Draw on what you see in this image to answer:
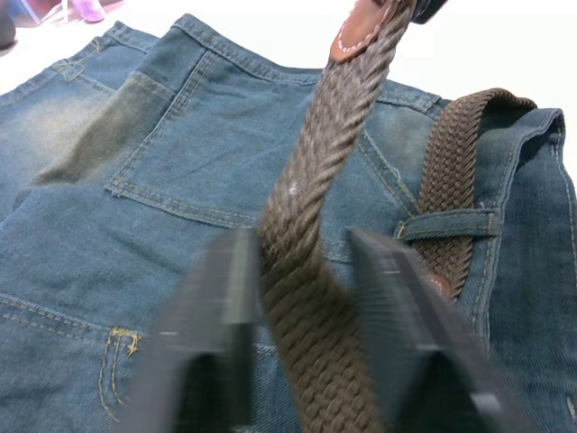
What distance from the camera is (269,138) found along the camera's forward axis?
0.846 feet

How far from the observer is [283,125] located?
264mm

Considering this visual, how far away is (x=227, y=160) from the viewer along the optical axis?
9.75 inches

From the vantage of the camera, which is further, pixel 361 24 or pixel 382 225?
pixel 382 225

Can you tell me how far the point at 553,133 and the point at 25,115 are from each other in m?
0.373

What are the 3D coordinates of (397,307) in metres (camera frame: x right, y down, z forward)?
(0.020, 0.017, 0.066)

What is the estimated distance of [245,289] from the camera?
0.217ft

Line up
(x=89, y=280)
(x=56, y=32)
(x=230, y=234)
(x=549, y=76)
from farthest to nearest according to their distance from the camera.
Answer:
(x=56, y=32)
(x=549, y=76)
(x=89, y=280)
(x=230, y=234)

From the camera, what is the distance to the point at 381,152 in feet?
0.790

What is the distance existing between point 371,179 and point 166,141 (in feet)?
0.493

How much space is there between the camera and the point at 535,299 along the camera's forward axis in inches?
6.18

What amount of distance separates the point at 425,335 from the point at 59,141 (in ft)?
0.946

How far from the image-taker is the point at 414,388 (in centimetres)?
6.1

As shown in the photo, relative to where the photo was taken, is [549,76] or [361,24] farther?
[549,76]

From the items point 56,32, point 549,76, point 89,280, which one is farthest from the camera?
point 56,32

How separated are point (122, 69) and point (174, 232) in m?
0.176

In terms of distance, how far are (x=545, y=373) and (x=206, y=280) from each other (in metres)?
0.147

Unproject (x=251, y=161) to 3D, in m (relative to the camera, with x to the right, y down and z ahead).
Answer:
(-0.026, -0.037, 0.244)

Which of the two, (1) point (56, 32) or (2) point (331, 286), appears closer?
(2) point (331, 286)

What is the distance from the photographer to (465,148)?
0.603ft

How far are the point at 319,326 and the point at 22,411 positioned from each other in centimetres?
16.0

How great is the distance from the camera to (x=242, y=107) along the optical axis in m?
0.277

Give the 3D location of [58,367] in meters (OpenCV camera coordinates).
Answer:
(-0.113, 0.074, 0.171)
